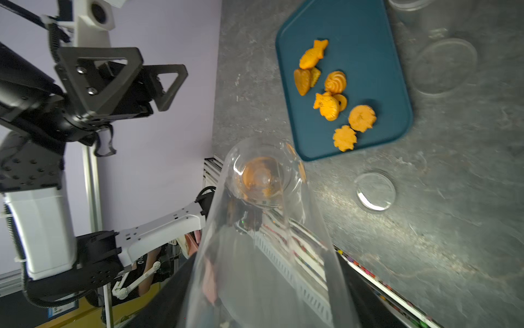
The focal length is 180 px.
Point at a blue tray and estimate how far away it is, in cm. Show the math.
Position in the image: (352, 23)
Edges: (283, 86), (398, 59)
Size in pixels = √((398 − 283)² + (86 − 59)²) = 118 px
Physical size ≈ 22.9 cm
Distance = focal length × physical size ÷ size in pixels = 180 × 22.9 ÷ 118 = 34.9 cm
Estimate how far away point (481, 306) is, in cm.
23.4
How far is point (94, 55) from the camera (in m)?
0.189
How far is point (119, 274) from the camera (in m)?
0.389
